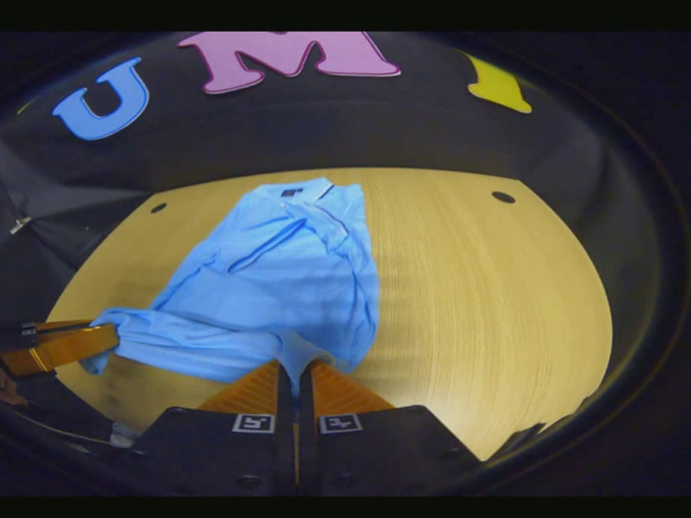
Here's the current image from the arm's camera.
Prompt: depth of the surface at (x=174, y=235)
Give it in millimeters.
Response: 414

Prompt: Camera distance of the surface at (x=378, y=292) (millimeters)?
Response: 297

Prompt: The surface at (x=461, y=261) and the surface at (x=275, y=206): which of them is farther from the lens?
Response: surface at (x=275, y=206)

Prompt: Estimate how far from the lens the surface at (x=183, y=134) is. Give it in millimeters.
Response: 389

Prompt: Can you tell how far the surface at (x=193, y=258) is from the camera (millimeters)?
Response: 345

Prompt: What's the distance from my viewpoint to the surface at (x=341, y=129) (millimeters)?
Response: 449

